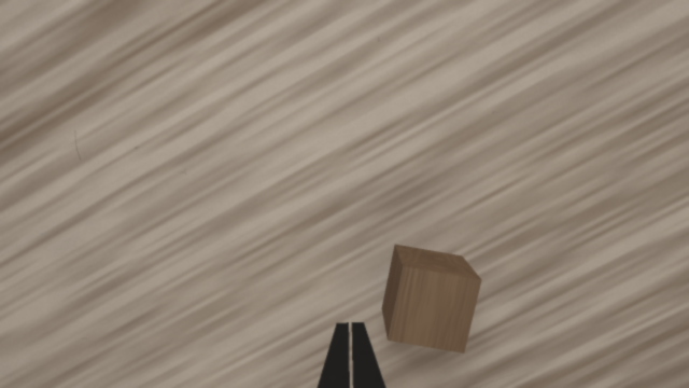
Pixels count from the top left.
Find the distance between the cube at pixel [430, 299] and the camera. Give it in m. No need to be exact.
around 0.17 m
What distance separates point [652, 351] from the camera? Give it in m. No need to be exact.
around 0.21 m
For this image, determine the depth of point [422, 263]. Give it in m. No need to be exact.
around 0.18 m
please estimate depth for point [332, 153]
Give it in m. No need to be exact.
around 0.19 m
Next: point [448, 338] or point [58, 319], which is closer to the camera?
point [448, 338]
